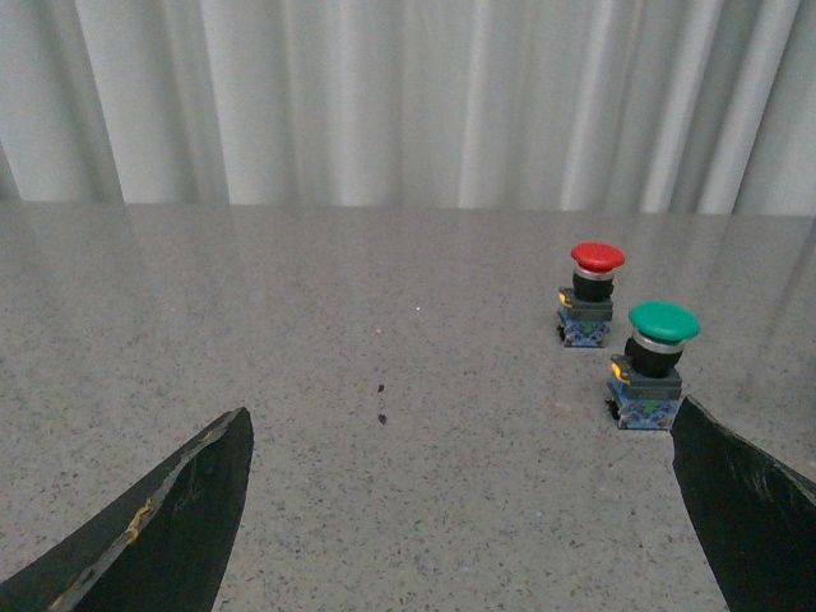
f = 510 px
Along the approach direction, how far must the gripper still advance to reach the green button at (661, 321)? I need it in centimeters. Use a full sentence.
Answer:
To be level with the green button at (661, 321), the gripper must still advance 17.3 cm.
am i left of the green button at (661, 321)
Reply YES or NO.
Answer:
YES
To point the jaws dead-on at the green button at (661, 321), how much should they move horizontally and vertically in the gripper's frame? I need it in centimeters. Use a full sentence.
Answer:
The sideways and vertical offset from the gripper's axis to the green button at (661, 321) is 13.8 cm to the right and 8.1 cm down.
